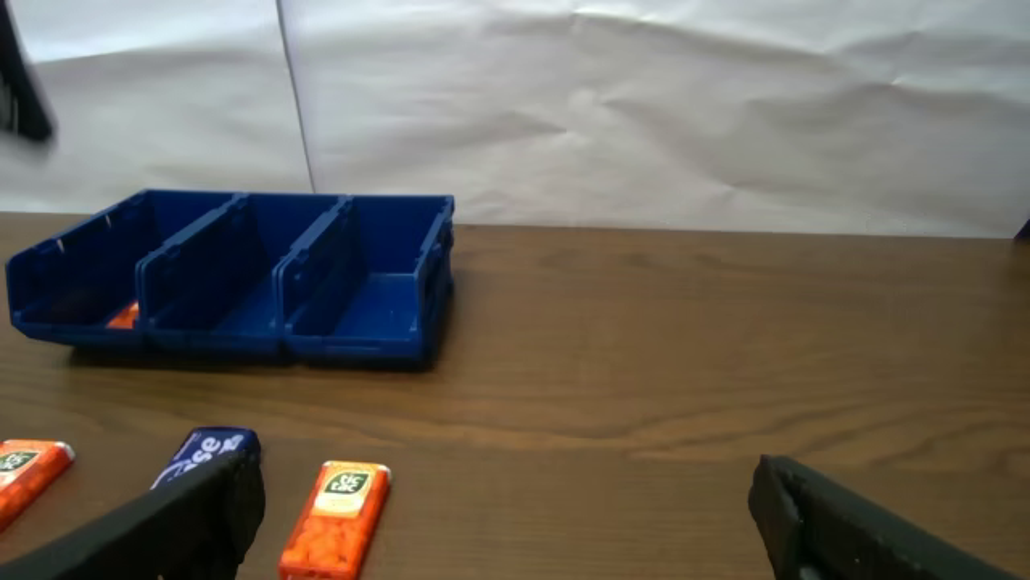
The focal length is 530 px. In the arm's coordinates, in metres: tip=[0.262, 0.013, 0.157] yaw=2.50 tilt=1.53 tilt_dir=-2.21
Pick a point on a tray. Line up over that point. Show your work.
Tray: pixel (372, 306)
Spot straight below the gripper: below the image
Offset right in the image ≈ -0.128 m
Offset up in the image ≈ 0.313 m
Image right, in the arm's axes = (cos(yaw), sin(yaw)) = (cos(2.50), sin(2.50)) = (-0.801, 0.598)
Image up, in the arm's axes = (-sin(yaw), cos(yaw)) = (-0.598, -0.801)
Move = offset right × image right + offset up × image up = -0.128 × (-0.801, 0.598) + 0.313 × (-0.598, -0.801) = (-0.085, -0.327) m
New position = tip + move = (0.262, 0.013) + (-0.085, -0.327) = (0.177, -0.314) m
Distance to move = √((-0.085)² + (-0.327)²) = 0.338 m
Lined up before moving (within 0.02 m)? 0.338 ≥ 0.02, so no
